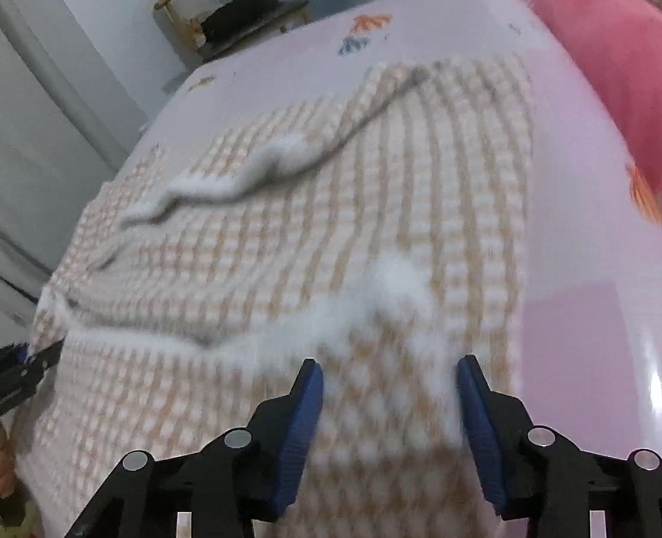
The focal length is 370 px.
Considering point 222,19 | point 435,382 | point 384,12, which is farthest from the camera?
point 222,19

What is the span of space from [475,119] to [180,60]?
1.795 meters

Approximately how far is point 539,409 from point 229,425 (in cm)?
12.9

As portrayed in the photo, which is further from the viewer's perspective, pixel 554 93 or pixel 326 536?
pixel 554 93

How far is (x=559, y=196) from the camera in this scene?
144 mm

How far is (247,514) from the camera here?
6.2cm

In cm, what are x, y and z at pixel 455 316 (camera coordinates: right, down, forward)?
(4.4, 1.7, 12.4)

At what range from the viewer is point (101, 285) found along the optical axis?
255mm

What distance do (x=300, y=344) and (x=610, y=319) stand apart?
123 mm

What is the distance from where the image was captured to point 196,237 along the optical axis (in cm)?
20.9

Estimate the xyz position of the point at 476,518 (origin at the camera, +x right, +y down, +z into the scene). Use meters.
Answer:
(0.043, 0.079, 0.089)

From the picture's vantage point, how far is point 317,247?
0.175m

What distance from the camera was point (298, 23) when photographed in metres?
1.001

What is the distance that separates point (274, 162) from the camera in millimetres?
191

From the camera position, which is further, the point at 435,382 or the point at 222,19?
the point at 222,19

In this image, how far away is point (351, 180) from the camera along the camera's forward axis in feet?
0.616

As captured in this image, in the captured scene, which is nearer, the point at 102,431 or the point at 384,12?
the point at 102,431

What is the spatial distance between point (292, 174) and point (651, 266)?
18.7 cm

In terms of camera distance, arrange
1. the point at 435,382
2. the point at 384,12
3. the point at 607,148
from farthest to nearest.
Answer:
1. the point at 384,12
2. the point at 607,148
3. the point at 435,382

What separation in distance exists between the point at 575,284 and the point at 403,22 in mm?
380

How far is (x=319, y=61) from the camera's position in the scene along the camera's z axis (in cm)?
38.2

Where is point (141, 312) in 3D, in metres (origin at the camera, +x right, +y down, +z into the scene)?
(-0.111, 0.023, 0.190)

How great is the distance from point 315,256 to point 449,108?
11.2 cm
